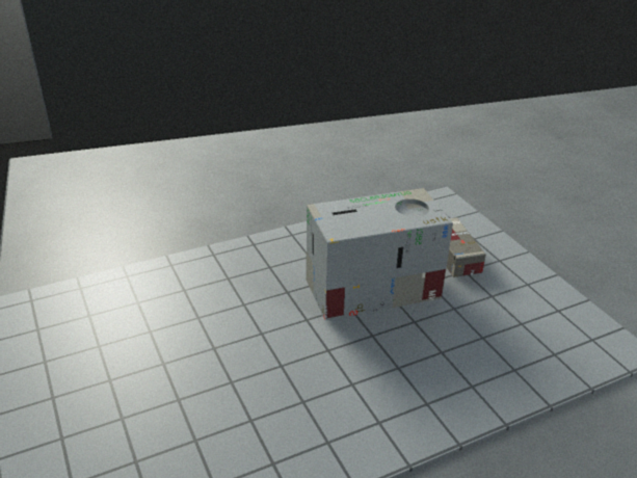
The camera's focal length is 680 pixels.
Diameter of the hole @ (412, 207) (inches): 1
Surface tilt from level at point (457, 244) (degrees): 0
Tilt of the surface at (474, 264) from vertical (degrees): 0
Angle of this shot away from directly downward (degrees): 56
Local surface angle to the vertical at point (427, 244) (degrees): 0
